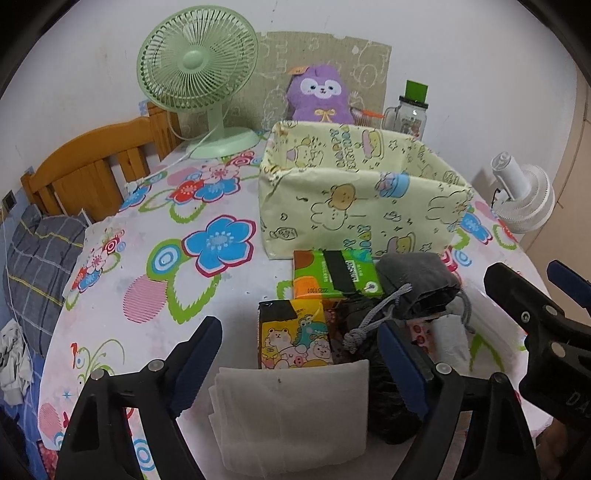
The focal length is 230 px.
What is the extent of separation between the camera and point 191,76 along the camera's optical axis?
24.8 cm

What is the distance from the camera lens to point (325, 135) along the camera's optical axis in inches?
10.24

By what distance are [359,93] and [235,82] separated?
1.118 feet

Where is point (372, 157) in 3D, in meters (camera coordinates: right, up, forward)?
(0.103, 0.139, 0.279)

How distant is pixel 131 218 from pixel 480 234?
53.9 cm

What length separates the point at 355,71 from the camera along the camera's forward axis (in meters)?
0.42

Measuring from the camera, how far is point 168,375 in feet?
0.21

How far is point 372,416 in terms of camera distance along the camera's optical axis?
0.364ft

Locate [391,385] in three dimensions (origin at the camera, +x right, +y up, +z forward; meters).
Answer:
(0.059, -0.080, 0.119)

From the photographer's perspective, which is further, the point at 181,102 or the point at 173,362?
the point at 181,102

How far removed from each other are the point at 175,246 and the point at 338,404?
0.756ft

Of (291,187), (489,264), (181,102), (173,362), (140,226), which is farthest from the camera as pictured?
(181,102)

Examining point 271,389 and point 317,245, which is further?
point 317,245

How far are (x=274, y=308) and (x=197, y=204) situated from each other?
21.4cm

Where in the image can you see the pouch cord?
(354, 338)

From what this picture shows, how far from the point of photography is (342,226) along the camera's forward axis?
0.609 ft

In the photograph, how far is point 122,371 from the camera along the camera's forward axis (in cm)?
13.4

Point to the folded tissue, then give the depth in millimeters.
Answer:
[292, 410], 100 millimeters

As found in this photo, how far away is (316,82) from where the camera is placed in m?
0.39
